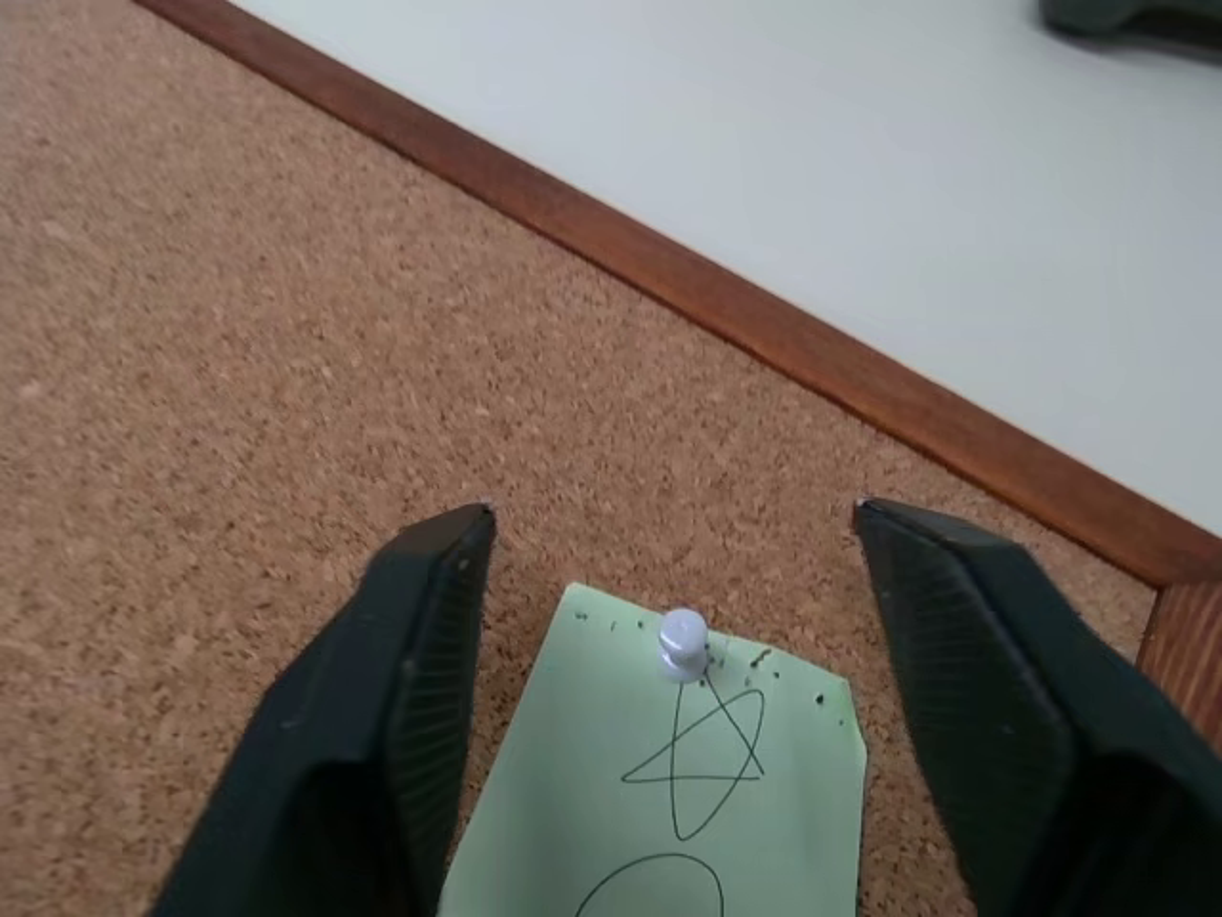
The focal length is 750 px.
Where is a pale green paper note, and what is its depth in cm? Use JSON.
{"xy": [575, 831], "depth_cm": 9.7}
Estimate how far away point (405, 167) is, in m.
0.18
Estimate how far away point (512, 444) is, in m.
0.13
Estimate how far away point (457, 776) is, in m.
0.09
